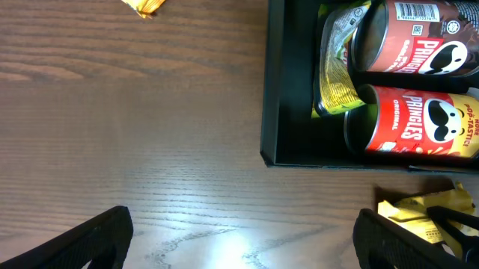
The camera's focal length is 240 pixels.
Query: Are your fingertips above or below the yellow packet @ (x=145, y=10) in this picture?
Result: below
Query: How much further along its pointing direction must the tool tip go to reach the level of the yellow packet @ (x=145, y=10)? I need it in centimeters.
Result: 21.7
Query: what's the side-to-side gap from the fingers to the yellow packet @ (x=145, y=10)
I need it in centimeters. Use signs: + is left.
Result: 10.2
